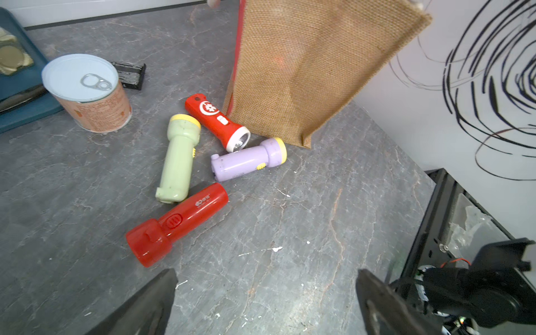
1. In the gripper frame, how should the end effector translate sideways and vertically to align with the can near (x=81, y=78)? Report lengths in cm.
23.5 cm left / 7.7 cm up
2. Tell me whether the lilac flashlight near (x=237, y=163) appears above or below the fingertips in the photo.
above
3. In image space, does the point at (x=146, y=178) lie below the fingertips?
no
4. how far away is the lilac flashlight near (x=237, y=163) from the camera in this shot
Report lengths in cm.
28.5 cm
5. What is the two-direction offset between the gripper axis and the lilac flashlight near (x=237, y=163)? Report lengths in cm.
4.3 cm left / 3.3 cm down
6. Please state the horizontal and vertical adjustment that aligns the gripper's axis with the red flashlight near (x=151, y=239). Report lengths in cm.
12.6 cm left / 6.9 cm down
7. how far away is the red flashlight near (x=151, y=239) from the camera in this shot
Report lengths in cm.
20.6 cm
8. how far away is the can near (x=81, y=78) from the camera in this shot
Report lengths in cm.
23.8 cm
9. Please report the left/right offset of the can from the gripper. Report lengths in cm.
23.5 cm left
